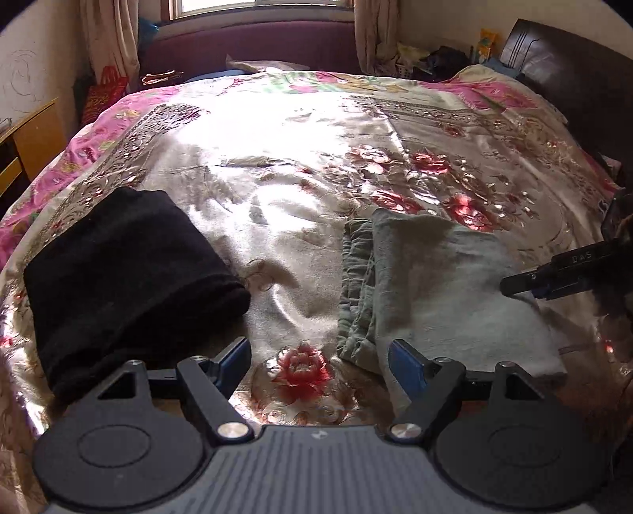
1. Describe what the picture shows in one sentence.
A black gripper reaches toward a bed with a shiny floral cover, where a folded black cloth and a folded grey-green cloth lie side by side, with another gripper-like device at the right edge.
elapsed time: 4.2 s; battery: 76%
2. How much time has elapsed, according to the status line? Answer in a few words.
4.2 s
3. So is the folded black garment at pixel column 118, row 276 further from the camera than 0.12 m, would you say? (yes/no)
Yes
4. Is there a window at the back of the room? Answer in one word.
Yes
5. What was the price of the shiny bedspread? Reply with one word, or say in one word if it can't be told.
Unknown
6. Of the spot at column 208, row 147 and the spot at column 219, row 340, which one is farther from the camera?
The spot at column 208, row 147
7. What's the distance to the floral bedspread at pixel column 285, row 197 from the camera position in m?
0.386 m
